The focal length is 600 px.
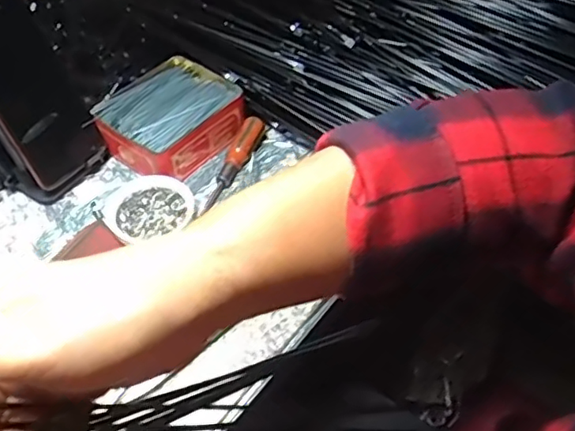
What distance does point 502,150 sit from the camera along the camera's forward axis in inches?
10.53

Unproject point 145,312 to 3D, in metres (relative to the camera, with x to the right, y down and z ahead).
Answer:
(-0.050, 0.034, 0.209)

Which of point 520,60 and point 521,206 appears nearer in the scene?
point 521,206

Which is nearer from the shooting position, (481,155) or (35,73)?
(481,155)

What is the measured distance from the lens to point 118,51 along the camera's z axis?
2.164 ft

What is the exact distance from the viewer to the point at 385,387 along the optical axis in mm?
1017

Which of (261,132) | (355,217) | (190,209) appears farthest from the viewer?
(261,132)

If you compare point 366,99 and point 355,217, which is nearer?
point 355,217

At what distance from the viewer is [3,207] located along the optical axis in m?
0.56

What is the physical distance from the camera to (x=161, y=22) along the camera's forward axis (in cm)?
60.8

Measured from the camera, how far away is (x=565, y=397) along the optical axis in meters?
1.02

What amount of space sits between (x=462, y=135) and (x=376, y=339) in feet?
2.58

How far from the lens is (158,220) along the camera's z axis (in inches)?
20.71

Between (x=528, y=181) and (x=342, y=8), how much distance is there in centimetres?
37.7

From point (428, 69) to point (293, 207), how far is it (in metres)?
0.36

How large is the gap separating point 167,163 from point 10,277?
164 mm

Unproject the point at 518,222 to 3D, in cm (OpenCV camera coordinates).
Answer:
(10.5, 0.3, 27.2)

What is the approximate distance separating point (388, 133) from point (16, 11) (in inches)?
15.49

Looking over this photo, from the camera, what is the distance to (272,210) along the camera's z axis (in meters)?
0.24

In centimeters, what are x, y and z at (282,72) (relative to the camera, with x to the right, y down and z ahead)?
(-0.5, -13.9, 57.8)

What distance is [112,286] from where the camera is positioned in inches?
8.49

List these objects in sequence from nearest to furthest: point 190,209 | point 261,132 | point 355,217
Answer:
1. point 355,217
2. point 190,209
3. point 261,132
